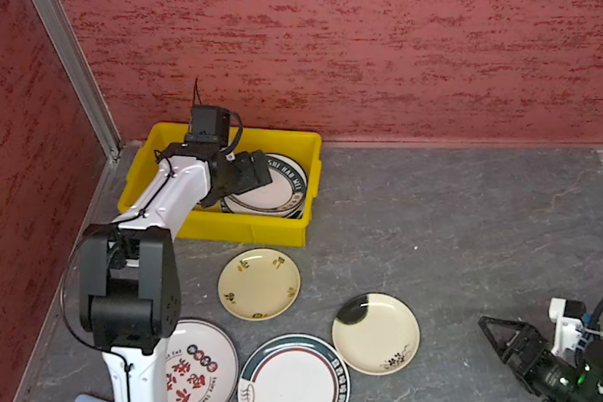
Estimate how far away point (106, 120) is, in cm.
121.4
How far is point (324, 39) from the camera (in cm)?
105.5
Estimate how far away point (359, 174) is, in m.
1.211
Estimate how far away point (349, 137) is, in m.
1.281
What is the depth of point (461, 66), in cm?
110.7
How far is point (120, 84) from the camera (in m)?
1.154
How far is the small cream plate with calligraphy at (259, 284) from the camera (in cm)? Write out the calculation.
Endpoints: (217, 284), (301, 284)
True span ~ 15.9 cm
Span in pixels = 301 - 217 = 84 px
Focal length ~ 530 px
Depth = focal length * true span / span in pixels = 530 * 15.9 / 84 = 100.3 cm
